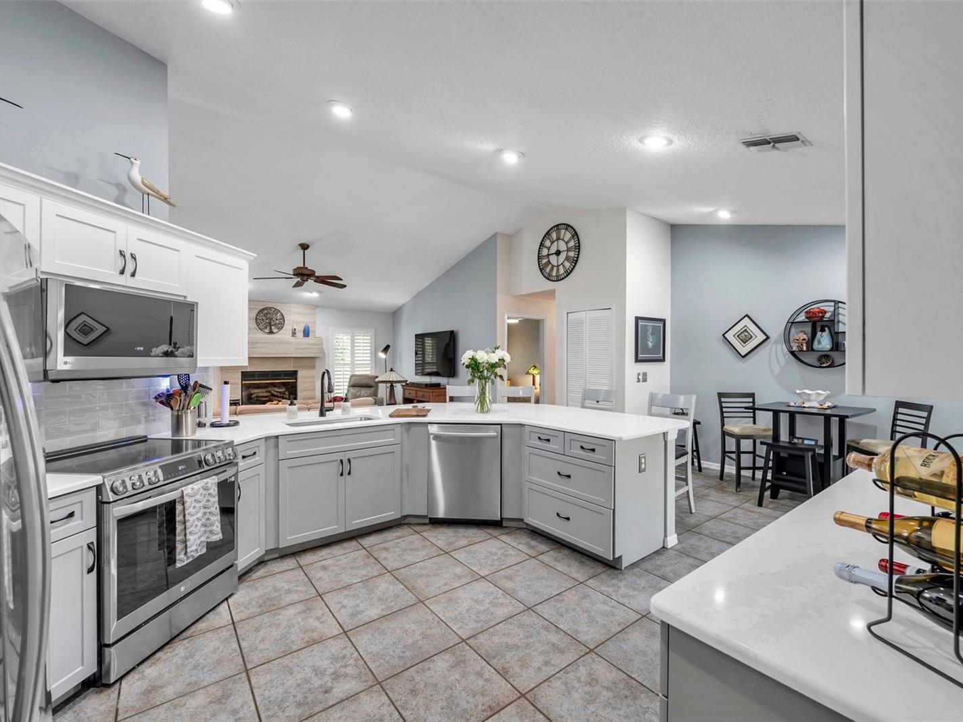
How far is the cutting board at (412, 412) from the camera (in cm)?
362.9
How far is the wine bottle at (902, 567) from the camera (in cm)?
79.0
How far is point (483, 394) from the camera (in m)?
3.717
